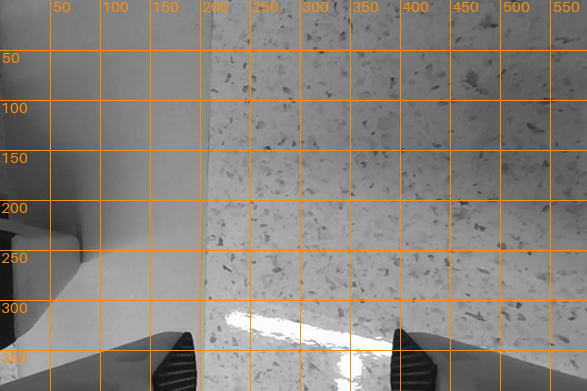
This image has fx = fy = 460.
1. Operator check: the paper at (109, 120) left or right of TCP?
Left
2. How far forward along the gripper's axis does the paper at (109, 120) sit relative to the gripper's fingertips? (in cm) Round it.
11 cm
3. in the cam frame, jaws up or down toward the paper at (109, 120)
Up
